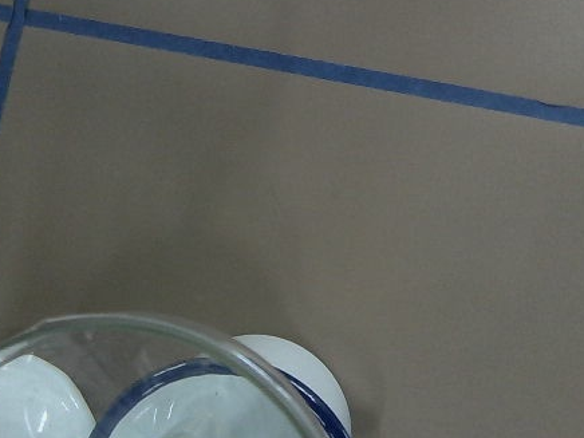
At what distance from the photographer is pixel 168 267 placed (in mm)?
347

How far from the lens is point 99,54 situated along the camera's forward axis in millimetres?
354

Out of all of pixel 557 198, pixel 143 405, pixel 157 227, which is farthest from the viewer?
pixel 157 227

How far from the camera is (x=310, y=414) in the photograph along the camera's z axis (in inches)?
8.24

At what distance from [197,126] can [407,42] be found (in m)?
0.12

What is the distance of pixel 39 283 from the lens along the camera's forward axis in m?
0.35

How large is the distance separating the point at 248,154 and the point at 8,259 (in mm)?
149

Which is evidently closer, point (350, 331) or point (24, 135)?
point (350, 331)

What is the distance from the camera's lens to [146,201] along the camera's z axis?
0.35 meters

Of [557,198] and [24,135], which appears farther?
[24,135]

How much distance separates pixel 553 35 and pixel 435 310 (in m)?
0.16

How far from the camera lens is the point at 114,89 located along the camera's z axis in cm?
35.2

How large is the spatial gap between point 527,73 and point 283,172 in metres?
0.14

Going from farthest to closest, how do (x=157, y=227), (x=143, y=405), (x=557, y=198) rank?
(x=157, y=227) → (x=557, y=198) → (x=143, y=405)

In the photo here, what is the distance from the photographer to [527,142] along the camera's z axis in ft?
1.08

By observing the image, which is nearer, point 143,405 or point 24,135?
point 143,405

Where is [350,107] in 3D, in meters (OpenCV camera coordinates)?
(0.032, -0.061, 0.338)

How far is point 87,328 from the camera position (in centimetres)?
23.1

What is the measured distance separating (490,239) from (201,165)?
0.16 metres

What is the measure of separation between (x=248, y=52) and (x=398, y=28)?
84 millimetres

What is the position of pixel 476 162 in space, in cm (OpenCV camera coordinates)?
(9.9, -3.0, 33.1)

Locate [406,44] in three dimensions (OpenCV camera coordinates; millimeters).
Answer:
(63, -95, 336)

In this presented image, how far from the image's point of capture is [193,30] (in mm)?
348
